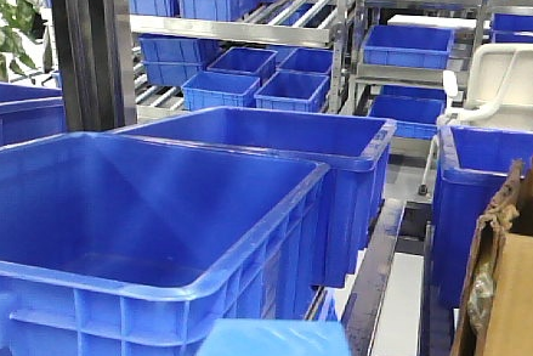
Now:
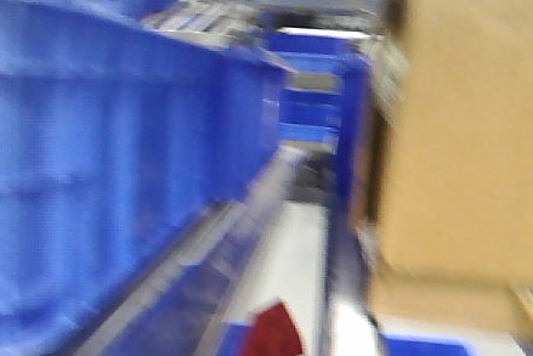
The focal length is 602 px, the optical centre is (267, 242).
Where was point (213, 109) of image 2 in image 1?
[321, 213]
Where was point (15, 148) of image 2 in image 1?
out of view
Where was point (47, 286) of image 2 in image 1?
out of view
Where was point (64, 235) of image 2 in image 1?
out of view
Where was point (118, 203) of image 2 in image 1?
out of view
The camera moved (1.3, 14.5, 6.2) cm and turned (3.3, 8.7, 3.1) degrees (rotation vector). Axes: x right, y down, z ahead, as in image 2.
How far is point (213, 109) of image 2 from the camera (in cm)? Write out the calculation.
In image 1: (321, 213)
Lens distortion: small
Without the rotation = (321, 213) rotated by (-3.3, -8.7, -3.1) degrees = (229, 247)
Shift in y = 247 - 109 = 138 px
Pixels from centre = 247 - 242 = 5 px
Depth = (focal length × move down - pixels from centre × move ahead) / shift = (602 × 14.5 - 5 × 6.2) / 138 = (8729 - 31) / 138 = 8698 / 138 = 63.0 cm
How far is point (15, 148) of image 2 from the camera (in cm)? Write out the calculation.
In image 1: out of view, so can't triangulate
Estimated depth ≈ 25.6 cm
